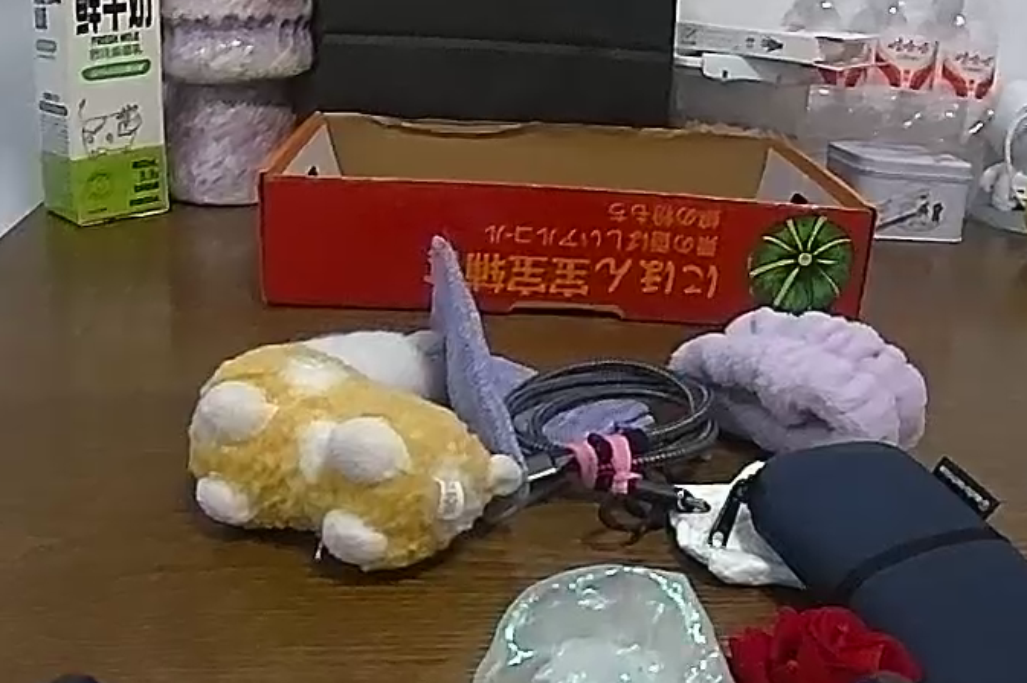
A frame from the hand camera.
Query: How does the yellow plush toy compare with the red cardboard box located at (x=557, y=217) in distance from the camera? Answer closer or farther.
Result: Closer
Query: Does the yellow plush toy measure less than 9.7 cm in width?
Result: Yes
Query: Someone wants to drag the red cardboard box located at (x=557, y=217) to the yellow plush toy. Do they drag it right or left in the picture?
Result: Left
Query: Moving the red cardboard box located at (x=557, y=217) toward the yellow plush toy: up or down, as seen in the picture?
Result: Down
